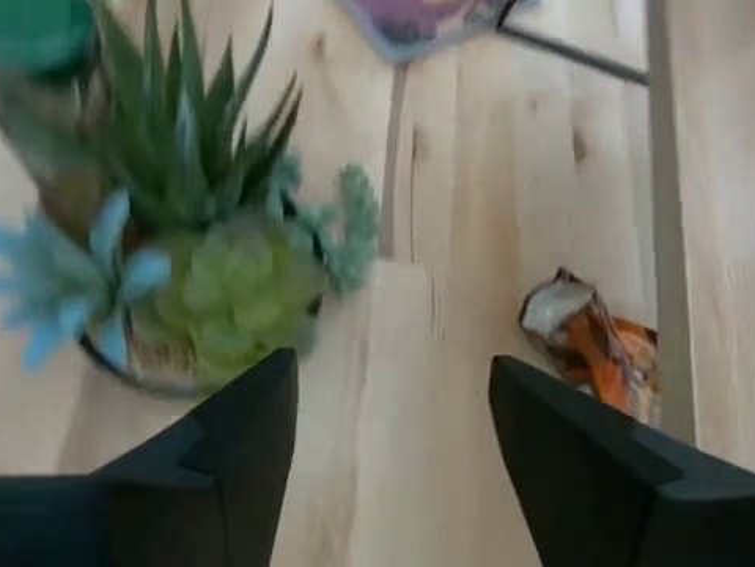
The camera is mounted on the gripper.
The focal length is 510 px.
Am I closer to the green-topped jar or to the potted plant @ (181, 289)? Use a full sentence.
Looking at the green-topped jar and the potted plant, the one closer to the robot's fingers is the potted plant.
